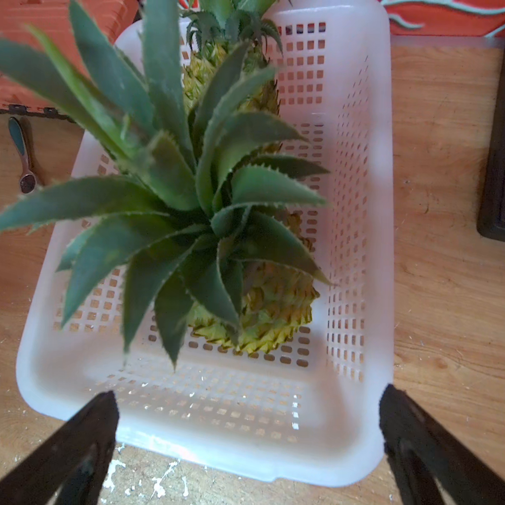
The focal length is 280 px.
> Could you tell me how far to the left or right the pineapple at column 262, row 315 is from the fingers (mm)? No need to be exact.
Probably 5 millimeters to the right.
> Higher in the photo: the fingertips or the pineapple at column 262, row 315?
The pineapple at column 262, row 315 is higher in the photo.
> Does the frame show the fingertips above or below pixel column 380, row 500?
In the frame, the fingertips are above pixel column 380, row 500.
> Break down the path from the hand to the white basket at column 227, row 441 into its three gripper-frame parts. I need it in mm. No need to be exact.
Head 15 millimeters to the left, 88 millimeters down and 42 millimeters forward.
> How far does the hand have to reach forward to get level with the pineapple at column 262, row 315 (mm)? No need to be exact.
69 millimeters from the fingertips.
